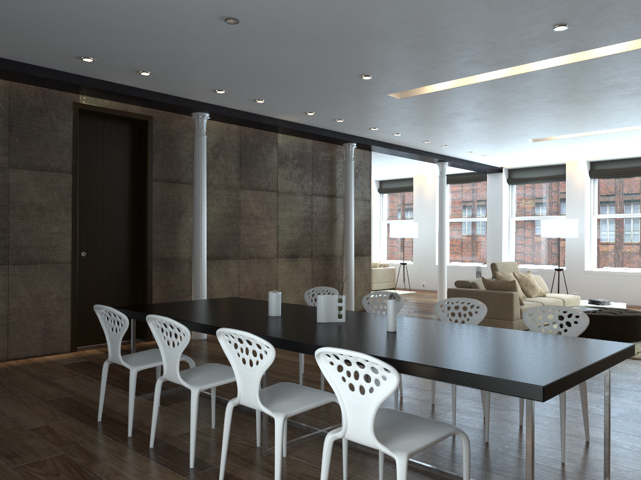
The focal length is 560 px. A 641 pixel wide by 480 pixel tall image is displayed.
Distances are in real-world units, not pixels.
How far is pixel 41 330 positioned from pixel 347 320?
3.92 m

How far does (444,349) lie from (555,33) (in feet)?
10.6

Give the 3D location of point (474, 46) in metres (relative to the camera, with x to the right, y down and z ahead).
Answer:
(1.36, -1.72, 4.92)

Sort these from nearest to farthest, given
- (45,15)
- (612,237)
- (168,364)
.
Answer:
(168,364)
(45,15)
(612,237)

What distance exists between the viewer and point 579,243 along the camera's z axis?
11.8 metres

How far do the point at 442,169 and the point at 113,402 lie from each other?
861cm

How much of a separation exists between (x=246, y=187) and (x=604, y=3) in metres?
5.14

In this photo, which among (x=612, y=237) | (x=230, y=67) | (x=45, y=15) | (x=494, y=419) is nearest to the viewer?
(x=494, y=419)

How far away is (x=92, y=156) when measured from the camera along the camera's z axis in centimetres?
661

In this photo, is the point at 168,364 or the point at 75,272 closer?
the point at 168,364

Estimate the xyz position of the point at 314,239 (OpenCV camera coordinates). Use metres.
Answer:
(-0.10, -0.02, 9.02)

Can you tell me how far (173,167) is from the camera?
7128 millimetres

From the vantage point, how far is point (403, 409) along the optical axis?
163 inches

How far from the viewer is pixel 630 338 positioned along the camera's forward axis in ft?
22.6

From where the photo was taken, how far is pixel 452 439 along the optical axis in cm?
354

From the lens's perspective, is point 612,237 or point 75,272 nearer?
point 75,272

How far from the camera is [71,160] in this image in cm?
619

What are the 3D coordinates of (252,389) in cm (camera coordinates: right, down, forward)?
(-33, 73, 271)

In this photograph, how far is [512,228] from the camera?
13.1 m

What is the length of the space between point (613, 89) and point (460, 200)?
792 cm

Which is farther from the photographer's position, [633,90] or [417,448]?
[633,90]

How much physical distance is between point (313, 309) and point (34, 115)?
3.87m

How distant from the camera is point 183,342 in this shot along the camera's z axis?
3.13 m
